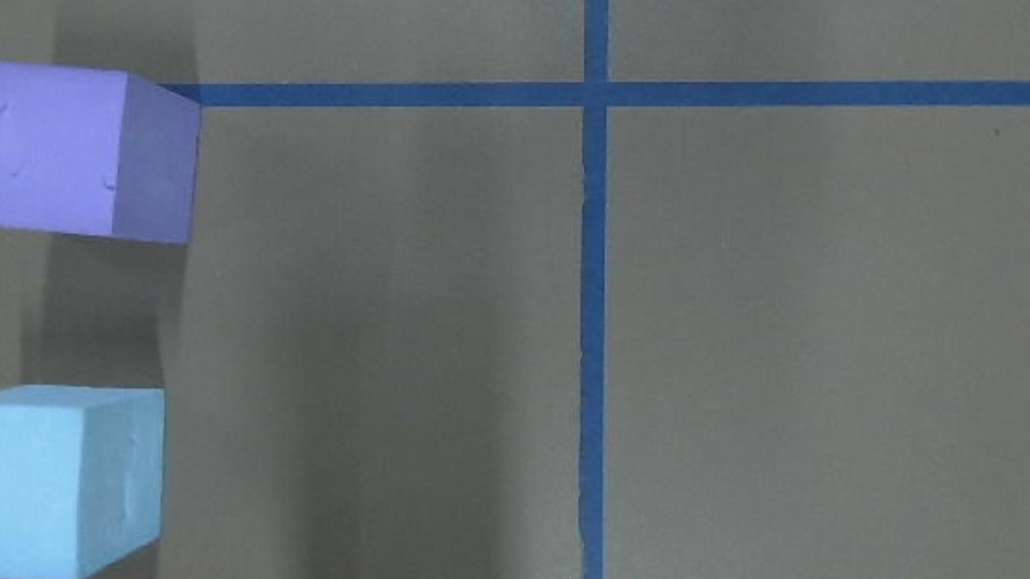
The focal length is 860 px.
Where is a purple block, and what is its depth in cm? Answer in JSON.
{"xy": [73, 150], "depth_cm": 31.3}
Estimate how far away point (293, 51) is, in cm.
37.3
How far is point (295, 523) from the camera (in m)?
0.362
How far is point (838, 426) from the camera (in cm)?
35.1
